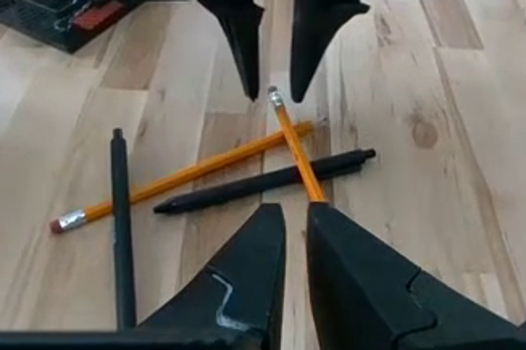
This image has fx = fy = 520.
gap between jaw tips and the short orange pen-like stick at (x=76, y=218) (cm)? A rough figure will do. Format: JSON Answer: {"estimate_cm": 22}
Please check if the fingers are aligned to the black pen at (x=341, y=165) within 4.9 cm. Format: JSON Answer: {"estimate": false}
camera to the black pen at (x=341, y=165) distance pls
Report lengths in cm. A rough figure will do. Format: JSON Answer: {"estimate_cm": 33}
